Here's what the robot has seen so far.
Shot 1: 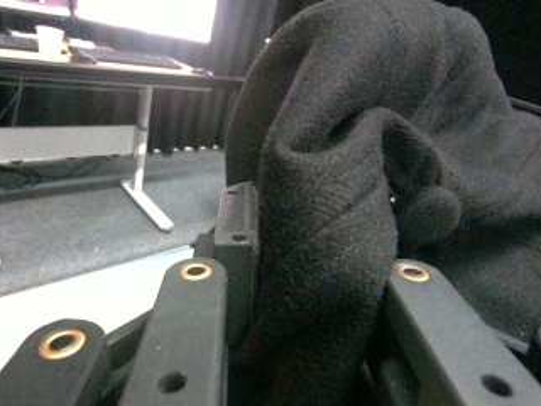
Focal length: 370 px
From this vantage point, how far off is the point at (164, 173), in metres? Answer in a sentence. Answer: The distance between the camera and the point at (164, 173) comes out to 2.33 m.
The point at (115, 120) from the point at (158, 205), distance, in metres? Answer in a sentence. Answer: The point at (115, 120) and the point at (158, 205) sit about 0.57 m from each other.
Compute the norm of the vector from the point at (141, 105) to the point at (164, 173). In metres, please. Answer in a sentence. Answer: The point at (141, 105) and the point at (164, 173) are 0.62 m apart.
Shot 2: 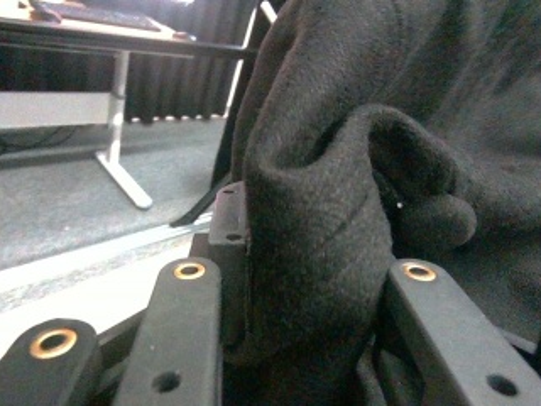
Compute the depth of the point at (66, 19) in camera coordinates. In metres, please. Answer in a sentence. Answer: The point at (66, 19) is at a depth of 1.09 m.
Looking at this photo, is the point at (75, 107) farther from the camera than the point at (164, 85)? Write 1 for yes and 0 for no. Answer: 0
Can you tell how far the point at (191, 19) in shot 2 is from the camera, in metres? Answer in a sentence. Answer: The point at (191, 19) in shot 2 sits 2.00 m from the camera.
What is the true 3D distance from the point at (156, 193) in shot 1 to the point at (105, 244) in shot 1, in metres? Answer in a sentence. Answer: The 3D distance between the point at (156, 193) in shot 1 and the point at (105, 244) in shot 1 comes to 0.56 m.
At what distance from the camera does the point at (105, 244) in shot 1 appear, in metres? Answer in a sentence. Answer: The range from the camera to the point at (105, 244) in shot 1 is 1.57 m.
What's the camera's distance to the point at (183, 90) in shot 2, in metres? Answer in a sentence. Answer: In camera coordinates, the point at (183, 90) in shot 2 has a depth of 2.43 m.
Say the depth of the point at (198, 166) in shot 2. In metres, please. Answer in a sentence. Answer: Seen from the camera, the point at (198, 166) in shot 2 lies at a depth of 2.16 m.
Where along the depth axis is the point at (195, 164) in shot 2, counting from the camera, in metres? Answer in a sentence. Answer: By my estimate, the point at (195, 164) in shot 2 is 2.16 m from the camera.
